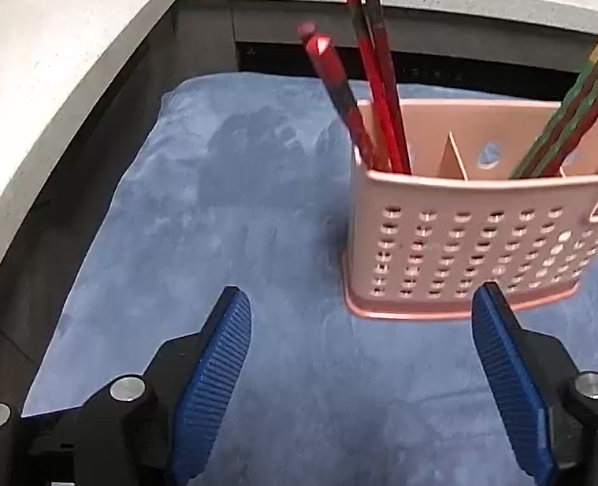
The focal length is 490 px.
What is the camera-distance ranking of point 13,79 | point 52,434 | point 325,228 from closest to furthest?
point 52,434 → point 325,228 → point 13,79

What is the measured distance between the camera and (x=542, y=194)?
0.757 feet

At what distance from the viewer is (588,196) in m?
0.235

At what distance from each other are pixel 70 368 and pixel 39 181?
6.89 inches

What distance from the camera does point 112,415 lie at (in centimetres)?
7.6

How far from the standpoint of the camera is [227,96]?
1.632 feet

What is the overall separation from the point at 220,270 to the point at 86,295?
0.370 feet

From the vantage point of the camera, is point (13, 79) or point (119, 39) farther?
point (119, 39)

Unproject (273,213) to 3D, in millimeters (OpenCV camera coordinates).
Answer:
(-22, -25, 406)

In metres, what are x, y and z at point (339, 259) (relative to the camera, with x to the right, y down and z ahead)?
(0.031, 0.013, 0.378)

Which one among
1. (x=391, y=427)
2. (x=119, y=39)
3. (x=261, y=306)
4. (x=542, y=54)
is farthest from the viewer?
(x=542, y=54)

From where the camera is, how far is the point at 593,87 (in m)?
0.233

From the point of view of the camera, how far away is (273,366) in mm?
329

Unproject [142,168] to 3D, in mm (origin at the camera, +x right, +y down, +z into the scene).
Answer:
(-149, -66, 439)

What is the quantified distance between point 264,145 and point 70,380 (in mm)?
274

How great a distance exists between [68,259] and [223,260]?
0.215 metres

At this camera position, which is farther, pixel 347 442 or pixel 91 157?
pixel 91 157

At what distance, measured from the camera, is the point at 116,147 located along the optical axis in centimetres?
55.5

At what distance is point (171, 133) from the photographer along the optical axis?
464 mm

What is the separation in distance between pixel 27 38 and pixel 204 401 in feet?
1.927

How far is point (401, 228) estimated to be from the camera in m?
0.262

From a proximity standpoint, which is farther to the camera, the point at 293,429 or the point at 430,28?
the point at 430,28

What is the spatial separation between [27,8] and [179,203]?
431 millimetres
